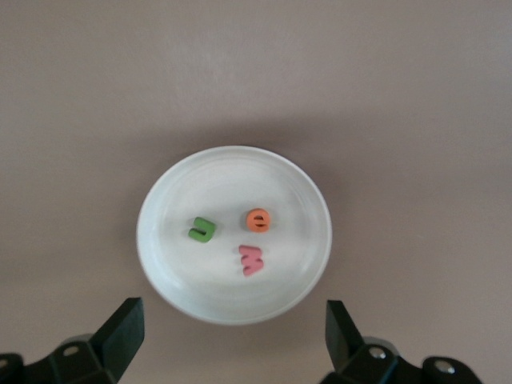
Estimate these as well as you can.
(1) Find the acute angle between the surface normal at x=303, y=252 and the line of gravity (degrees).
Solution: 23°.
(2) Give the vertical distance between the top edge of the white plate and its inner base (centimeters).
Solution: 2.2 cm.
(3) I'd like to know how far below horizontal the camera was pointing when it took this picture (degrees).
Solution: 74°.
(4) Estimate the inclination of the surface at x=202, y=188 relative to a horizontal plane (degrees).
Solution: 4°.
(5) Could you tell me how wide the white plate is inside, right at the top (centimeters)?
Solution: 19.0 cm.
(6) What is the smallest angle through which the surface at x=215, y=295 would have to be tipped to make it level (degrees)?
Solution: 19°.
